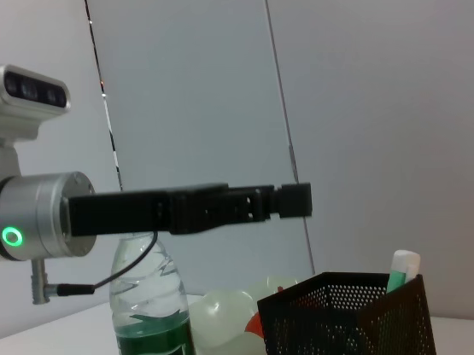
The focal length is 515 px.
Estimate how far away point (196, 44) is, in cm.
77.0
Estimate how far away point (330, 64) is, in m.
0.614
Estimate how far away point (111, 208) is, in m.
0.319
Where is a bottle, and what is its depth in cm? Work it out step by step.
Location: (153, 322)
Edges: (113, 321), (188, 308)
Size in pixels = √((188 − 113)² + (321 − 308)²) = 76 px
True size ≈ 5.8 cm
Depth = focal length × true size / size in pixels = 515 × 5.8 / 76 = 39.3 cm
